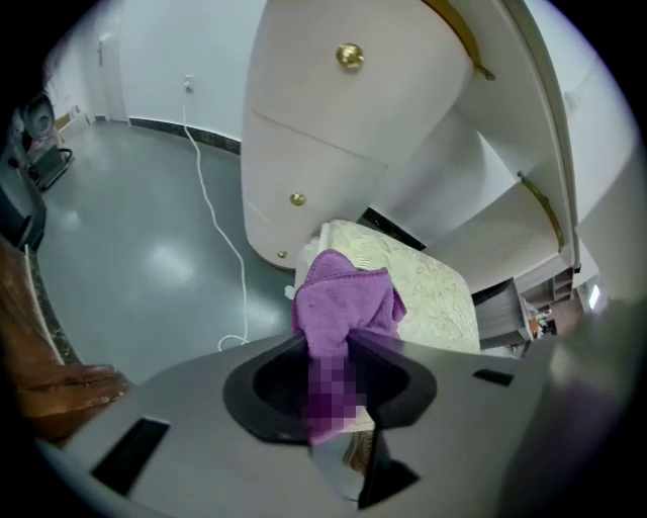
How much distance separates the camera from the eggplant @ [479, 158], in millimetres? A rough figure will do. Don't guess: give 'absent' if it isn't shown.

absent

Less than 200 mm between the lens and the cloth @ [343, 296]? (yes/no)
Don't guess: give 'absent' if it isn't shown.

yes

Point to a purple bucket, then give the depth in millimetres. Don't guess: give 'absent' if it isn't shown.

absent

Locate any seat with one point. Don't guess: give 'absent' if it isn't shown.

[430, 294]

